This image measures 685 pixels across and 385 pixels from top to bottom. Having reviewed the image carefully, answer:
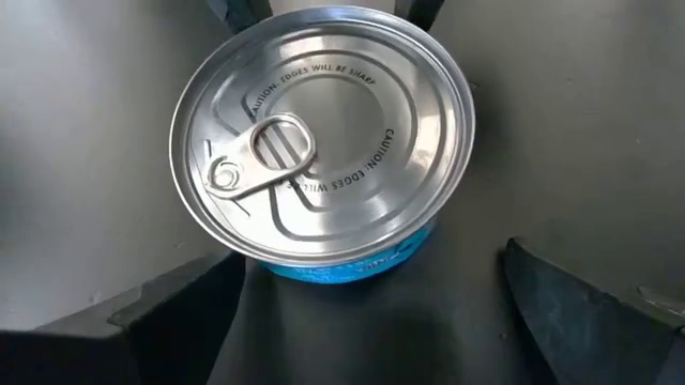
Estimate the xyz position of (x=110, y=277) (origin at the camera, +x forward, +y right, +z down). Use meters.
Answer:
(0.107, -0.073, 0.026)

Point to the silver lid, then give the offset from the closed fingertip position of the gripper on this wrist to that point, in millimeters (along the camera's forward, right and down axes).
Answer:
(320, 135), offset (-19, -17, -35)

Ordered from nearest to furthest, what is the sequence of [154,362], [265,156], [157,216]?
[154,362] → [265,156] → [157,216]

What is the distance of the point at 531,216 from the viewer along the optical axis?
0.104 m

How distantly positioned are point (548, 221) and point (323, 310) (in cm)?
7.2

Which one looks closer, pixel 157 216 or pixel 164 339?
pixel 164 339

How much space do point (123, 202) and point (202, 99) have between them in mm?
48

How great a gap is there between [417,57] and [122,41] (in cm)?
12.3

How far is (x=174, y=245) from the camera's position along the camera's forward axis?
0.110m

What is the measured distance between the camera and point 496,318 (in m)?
0.097

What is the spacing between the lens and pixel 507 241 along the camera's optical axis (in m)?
0.107

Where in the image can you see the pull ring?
(280,143)

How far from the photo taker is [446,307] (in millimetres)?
99

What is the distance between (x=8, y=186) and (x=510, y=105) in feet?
0.579

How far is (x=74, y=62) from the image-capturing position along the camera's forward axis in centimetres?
13.8

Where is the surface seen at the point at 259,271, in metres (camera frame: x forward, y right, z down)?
(0.108, -0.027, 0.023)

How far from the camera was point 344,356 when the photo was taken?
97 mm

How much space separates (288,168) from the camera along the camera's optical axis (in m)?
0.087
